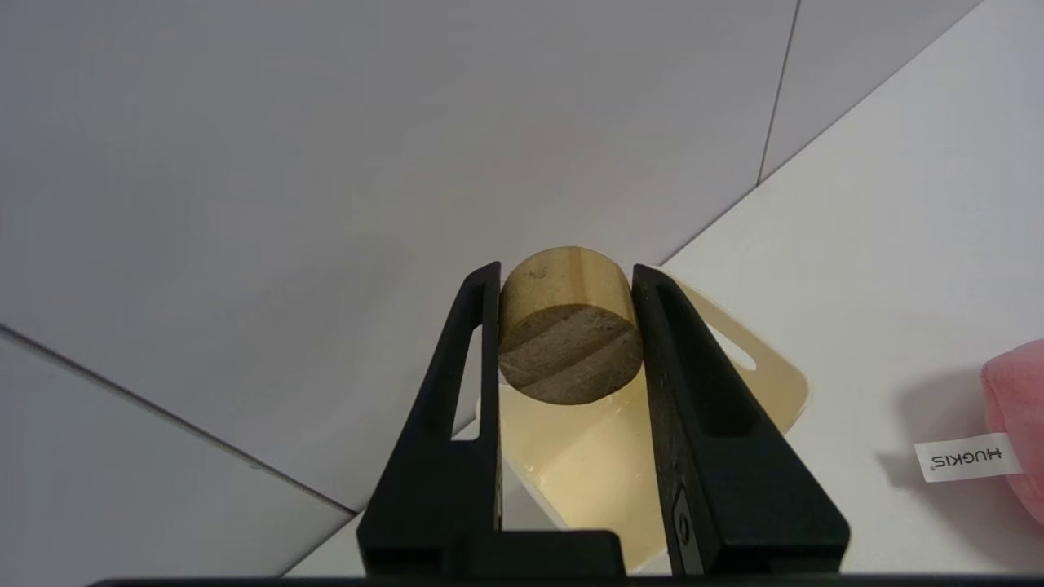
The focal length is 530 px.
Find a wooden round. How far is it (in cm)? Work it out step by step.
Location: (571, 335)
Edges: (570, 247), (570, 403)
Size in pixels = 403 − 247 = 156 px
Actual size ≈ 3.6 cm
Distance from the camera = focal length × actual size ÷ size in pixels = 530 × 3.6 ÷ 156 = 12.2 cm
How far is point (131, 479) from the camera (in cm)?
21.8
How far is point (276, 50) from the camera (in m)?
0.16
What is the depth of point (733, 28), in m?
0.29
